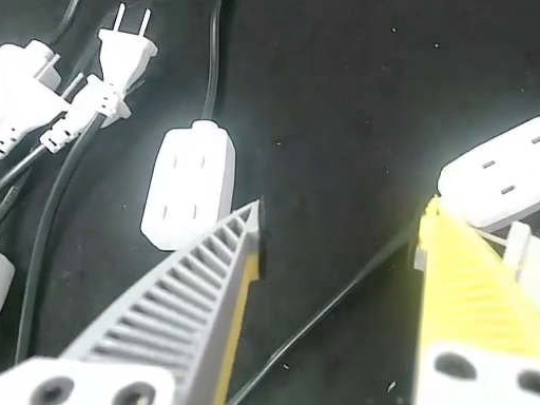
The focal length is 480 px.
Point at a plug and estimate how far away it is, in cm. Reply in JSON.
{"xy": [520, 172], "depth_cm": 18.2}
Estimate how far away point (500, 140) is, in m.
0.190
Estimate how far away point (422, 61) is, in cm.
23.4
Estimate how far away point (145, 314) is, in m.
0.086
